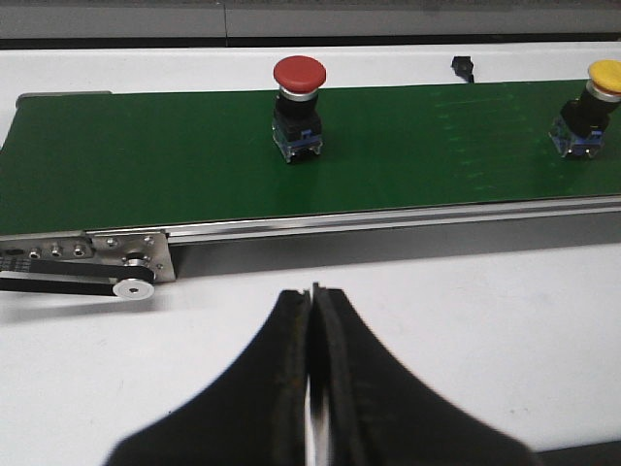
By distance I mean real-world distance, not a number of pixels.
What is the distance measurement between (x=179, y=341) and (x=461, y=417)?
0.32 metres

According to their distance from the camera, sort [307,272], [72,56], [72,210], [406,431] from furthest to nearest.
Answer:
[72,56], [307,272], [72,210], [406,431]

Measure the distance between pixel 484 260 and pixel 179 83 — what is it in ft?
1.26

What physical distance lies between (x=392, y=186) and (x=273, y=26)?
0.33m

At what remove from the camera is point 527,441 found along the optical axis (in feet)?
1.08

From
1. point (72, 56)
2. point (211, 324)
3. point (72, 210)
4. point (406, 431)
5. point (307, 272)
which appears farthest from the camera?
point (72, 56)

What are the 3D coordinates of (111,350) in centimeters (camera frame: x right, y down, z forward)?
(-14.6, 10.2, 35.1)

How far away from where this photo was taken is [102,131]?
0.39m

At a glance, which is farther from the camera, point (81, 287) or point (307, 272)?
point (307, 272)

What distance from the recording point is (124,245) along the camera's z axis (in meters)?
0.34

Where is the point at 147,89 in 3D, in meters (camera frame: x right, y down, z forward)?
(-0.184, -0.137, 0.538)

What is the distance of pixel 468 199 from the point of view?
36.9 cm

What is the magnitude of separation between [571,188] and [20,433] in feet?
1.43

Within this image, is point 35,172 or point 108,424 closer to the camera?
point 108,424

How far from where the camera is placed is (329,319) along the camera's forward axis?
3.97 inches

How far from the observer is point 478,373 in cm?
35.6

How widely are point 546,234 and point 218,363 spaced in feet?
1.03

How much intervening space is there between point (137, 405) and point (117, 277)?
8.8cm

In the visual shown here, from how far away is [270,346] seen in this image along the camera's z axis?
89mm

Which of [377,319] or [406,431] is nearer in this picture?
[406,431]

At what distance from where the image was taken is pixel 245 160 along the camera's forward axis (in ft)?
1.25

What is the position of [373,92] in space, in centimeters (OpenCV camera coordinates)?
(5.7, -11.1, 44.4)

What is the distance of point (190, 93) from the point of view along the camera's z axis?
1.409ft
